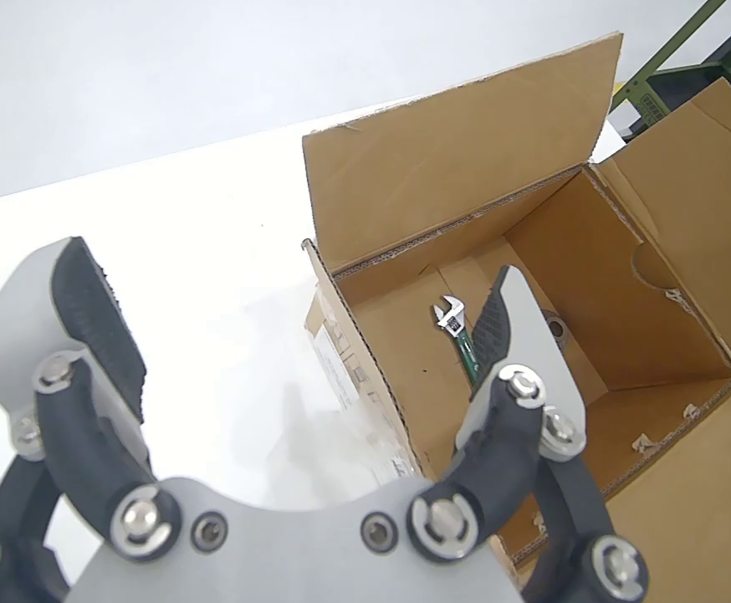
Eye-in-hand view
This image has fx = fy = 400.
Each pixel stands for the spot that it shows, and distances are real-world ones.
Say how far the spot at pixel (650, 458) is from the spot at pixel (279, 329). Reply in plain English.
Straight line: 34.7 centimeters.
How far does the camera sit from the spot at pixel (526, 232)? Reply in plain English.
52.8 centimeters or so.
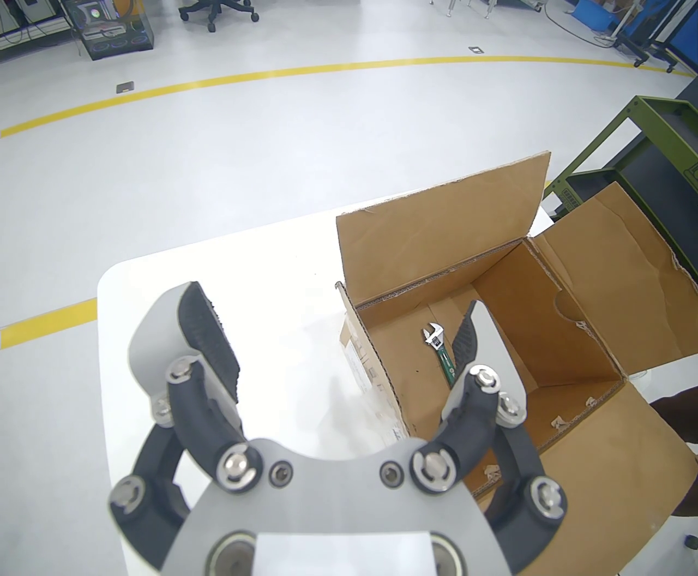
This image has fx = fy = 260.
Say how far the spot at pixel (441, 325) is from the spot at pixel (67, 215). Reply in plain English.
Straight line: 174.6 centimeters.
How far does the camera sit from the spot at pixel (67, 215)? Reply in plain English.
119.3 centimeters or so.
